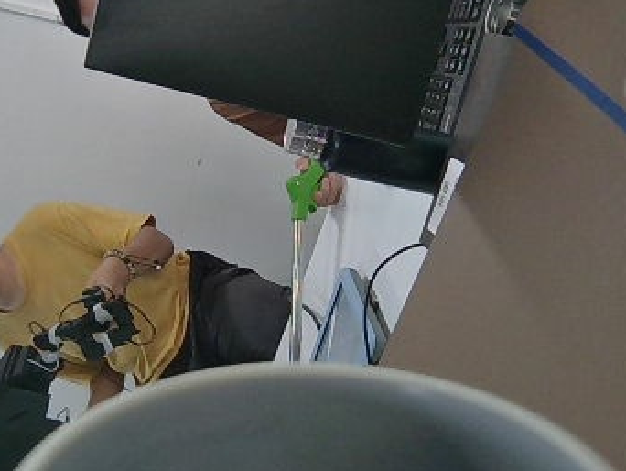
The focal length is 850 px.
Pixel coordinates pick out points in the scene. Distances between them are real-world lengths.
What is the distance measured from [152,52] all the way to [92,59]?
0.053 m

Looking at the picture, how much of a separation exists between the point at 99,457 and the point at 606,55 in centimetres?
53.4

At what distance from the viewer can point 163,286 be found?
2.125 metres

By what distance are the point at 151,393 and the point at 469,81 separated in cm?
86.4

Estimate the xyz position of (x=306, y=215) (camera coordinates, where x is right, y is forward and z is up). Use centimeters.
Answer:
(-1.2, 144.9, 3.4)

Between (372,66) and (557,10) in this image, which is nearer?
(557,10)

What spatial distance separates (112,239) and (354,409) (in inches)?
78.71

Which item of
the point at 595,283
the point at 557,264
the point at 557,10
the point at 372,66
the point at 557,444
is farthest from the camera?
the point at 372,66

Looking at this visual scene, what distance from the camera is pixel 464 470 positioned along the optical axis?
15.1 cm

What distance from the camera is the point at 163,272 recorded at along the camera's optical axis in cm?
214.3

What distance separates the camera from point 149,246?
6.863 ft

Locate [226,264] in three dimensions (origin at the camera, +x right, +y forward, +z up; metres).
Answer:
(-0.224, 2.167, -0.076)

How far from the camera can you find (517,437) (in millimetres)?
143

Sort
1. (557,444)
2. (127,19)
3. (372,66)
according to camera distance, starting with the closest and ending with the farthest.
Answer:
(557,444) → (127,19) → (372,66)

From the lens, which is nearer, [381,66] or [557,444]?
[557,444]

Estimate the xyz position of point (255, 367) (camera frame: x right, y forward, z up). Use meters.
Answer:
(-0.011, 0.155, -0.024)

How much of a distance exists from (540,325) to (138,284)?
1634 mm

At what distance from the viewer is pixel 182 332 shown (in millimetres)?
2101

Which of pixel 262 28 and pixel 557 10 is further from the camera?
pixel 262 28

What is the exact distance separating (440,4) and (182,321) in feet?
4.741

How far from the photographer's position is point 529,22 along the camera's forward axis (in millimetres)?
705

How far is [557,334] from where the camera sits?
57.6cm

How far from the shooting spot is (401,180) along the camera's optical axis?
947mm
